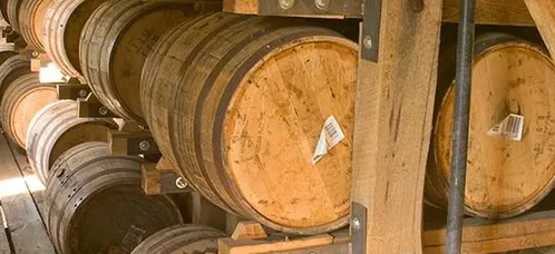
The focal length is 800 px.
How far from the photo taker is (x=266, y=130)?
230 centimetres

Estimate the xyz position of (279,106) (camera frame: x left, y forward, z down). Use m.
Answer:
(0.00, 2.30, -0.06)

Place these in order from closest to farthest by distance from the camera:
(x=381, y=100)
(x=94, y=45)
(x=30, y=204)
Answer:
(x=381, y=100) → (x=94, y=45) → (x=30, y=204)

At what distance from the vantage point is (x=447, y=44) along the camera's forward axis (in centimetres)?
256

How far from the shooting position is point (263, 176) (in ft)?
7.63

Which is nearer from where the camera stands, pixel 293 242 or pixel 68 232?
pixel 293 242

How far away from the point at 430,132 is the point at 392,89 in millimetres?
199

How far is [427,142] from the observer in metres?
2.40

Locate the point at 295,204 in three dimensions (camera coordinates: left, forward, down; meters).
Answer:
(-0.06, 2.41, 0.23)

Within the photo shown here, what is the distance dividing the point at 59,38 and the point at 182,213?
1349 mm

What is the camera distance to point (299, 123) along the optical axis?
234 cm

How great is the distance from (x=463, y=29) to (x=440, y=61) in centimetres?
26

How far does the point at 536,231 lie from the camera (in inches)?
109

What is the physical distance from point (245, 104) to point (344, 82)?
33cm

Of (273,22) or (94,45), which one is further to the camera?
(94,45)

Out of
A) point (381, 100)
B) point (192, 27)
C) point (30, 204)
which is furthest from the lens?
point (30, 204)

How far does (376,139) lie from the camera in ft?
7.73

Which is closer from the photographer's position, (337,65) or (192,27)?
(337,65)

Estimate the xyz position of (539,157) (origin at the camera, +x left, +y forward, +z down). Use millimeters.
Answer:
(-851, 2603, 99)

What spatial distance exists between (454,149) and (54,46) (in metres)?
3.54

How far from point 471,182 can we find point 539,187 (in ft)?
0.89

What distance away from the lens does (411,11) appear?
7.66 ft

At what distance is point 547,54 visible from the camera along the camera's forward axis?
2.53 m
